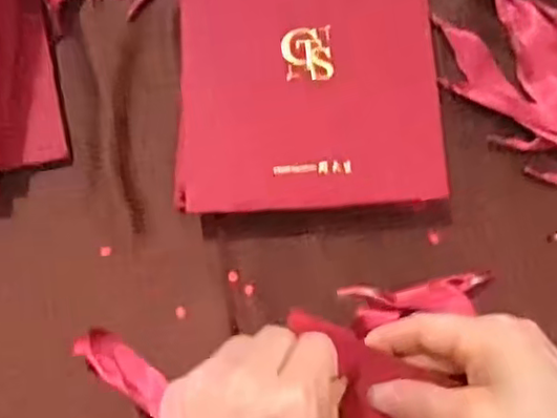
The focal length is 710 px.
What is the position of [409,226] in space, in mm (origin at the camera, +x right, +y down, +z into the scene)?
(74, 10, 395)

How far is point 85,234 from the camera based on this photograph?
394 millimetres

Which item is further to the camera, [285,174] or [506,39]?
[506,39]

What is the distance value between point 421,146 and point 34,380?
255 millimetres

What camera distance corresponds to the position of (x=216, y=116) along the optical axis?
38.3 centimetres

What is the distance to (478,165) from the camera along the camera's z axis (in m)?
0.410

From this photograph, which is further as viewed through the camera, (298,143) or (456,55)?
(456,55)

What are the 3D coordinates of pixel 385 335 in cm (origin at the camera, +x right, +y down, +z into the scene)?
(4.9, 5.8, 31.9)

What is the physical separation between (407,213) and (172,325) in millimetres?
143

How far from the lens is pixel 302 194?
37.9 centimetres

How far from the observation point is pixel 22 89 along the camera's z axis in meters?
0.407

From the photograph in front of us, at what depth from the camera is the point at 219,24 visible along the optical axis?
1.291ft

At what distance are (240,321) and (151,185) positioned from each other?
0.093m

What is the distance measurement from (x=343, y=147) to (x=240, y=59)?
0.242 ft

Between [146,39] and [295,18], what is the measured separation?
0.094m

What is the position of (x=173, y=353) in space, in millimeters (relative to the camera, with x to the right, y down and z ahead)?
(-56, 77, 374)

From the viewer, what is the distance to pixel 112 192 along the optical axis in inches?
15.75

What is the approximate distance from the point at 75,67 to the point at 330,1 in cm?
15.5

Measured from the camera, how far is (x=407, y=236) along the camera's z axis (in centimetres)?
39.5

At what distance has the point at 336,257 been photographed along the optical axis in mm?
393
